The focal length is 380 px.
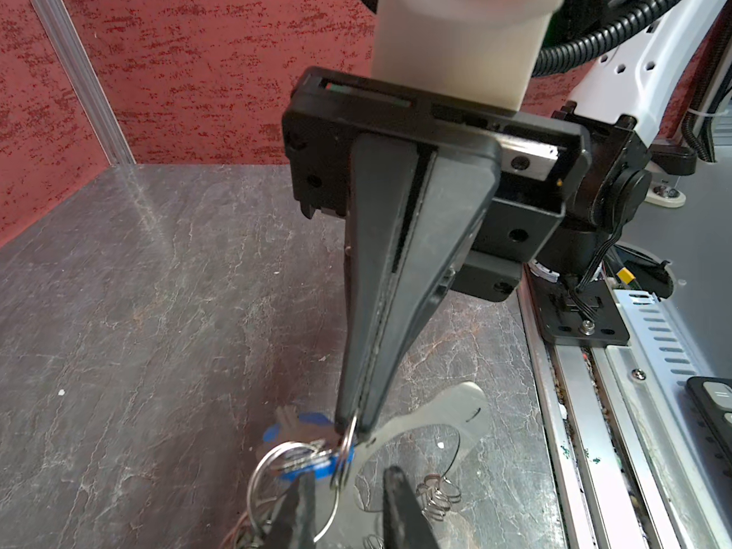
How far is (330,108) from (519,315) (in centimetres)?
31.8

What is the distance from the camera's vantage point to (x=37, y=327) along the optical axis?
406 mm

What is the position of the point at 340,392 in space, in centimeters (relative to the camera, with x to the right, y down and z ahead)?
(-0.7, 3.0, 10.1)

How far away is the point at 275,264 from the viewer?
46.2cm

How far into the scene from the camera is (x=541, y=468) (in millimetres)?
274

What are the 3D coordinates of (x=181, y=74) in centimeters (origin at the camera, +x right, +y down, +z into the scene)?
(-33.1, -33.5, 66.0)

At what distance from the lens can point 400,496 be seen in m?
0.082

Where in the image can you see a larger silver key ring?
(264,475)

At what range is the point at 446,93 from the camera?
127mm

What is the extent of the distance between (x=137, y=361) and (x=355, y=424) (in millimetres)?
348

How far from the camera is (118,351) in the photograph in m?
0.373

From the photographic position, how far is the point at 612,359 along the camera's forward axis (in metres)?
0.333

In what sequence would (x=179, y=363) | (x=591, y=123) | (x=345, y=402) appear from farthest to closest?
(x=179, y=363) > (x=591, y=123) > (x=345, y=402)

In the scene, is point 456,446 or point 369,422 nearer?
point 369,422

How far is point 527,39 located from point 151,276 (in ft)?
1.557

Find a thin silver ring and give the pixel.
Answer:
[344,455]

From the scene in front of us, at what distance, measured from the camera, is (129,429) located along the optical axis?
1.019ft

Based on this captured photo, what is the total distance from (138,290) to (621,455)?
1.622 ft

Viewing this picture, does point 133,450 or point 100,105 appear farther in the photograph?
point 100,105

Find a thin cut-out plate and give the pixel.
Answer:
[454, 416]
